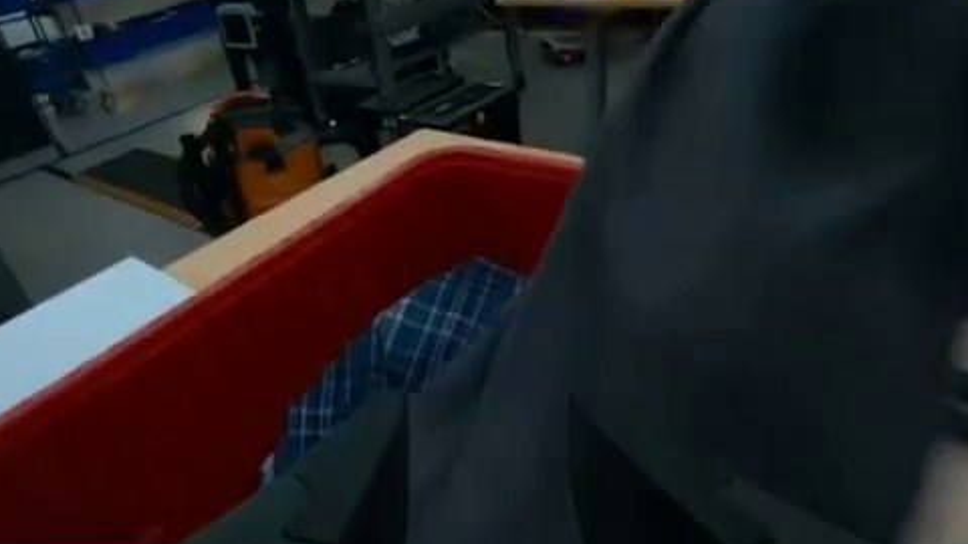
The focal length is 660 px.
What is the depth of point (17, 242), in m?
3.531
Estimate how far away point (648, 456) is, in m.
0.080
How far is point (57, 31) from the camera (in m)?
4.157
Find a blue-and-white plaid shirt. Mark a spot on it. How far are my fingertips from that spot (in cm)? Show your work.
Where the fingertips would meet: at (501, 424), depth ≈ 11.0 cm
Blue-and-white plaid shirt: at (404, 345), depth ≈ 59.2 cm
Ahead = object depth - fingertip depth = 59.2 - 11.0 = 48.2 cm
Right of the fingertips ≈ -4.3 cm
Down from the fingertips ≈ 1.3 cm
Straight-line distance = sqrt(ahead^2 + right^2 + down^2) = sqrt(48.2^2 + (-4.3)^2 + 1.3^2) = 48.4 cm
